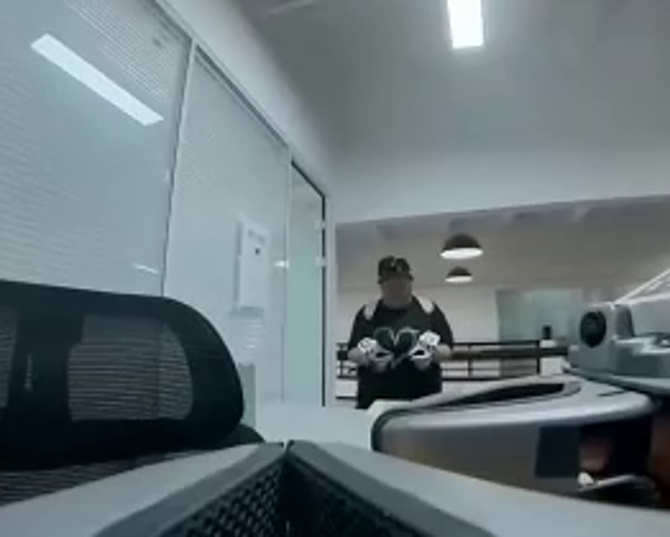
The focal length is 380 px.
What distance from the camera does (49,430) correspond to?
0.892ft

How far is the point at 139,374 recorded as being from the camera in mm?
334

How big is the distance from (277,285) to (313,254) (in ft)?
2.626

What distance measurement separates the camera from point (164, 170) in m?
1.258

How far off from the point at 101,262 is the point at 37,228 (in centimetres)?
22.1

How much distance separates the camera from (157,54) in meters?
1.222

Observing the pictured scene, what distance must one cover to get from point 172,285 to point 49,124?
659 mm

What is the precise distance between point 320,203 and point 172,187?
76.17 inches

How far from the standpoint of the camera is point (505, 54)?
265.8cm

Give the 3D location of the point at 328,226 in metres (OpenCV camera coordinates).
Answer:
(-0.050, -0.352, 3.199)

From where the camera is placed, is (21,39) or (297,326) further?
(297,326)

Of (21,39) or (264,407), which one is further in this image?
(264,407)

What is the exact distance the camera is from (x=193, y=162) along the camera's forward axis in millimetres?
1422

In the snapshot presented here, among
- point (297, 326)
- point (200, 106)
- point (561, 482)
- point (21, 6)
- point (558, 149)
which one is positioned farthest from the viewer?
point (558, 149)

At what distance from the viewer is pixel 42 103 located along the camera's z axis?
0.780 metres

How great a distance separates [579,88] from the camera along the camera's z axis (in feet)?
9.197

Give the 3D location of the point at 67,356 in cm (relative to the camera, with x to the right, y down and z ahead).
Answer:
(-24.4, 8.4, 30.2)

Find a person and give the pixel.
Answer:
(392, 333)
